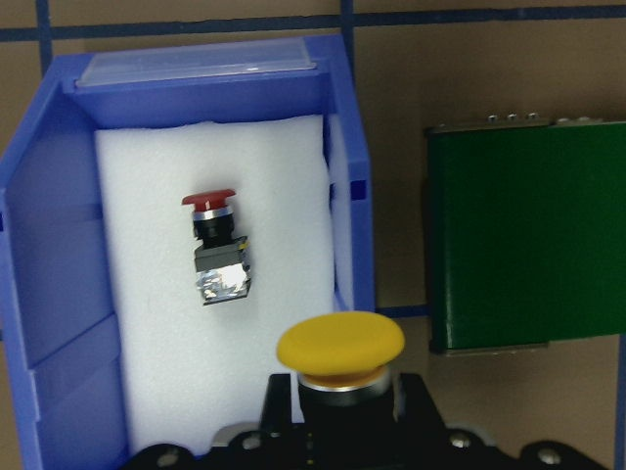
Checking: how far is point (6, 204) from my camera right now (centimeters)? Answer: About 23.7 centimeters
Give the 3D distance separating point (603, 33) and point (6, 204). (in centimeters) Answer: About 44.6 centimeters
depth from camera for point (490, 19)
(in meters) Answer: About 0.366 meters
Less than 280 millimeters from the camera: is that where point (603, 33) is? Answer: No
